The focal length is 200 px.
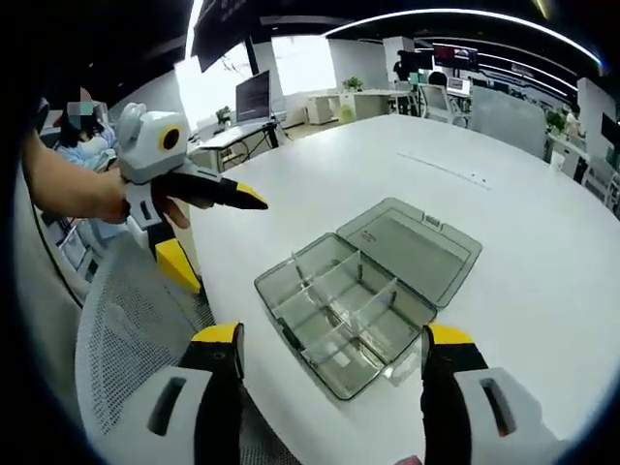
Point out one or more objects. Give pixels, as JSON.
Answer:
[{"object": "grey mesh chair", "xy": [126, 340]}, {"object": "clear grey compartment box", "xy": [349, 310]}]

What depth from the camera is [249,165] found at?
68.9 centimetres

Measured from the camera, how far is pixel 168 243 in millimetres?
127

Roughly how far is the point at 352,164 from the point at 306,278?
14.76 inches

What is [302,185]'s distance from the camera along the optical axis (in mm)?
475

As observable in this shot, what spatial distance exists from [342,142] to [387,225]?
1.705 ft

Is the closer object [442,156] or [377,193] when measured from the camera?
[377,193]

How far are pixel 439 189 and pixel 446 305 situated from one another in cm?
29.9

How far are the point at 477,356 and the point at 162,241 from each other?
21.4cm

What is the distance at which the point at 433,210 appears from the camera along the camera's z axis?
0.331 meters

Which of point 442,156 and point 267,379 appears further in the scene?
point 442,156

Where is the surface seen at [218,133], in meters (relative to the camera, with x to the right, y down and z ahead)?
(-1.378, -1.325, 2.144)

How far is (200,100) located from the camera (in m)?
2.777

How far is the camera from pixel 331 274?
210 mm

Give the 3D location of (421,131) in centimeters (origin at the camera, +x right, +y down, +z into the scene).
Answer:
(42.2, -45.4, 73.4)

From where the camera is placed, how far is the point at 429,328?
93 mm

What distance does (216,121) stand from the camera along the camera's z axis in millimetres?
2081

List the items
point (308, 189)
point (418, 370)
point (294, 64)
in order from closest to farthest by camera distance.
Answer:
point (418, 370)
point (308, 189)
point (294, 64)
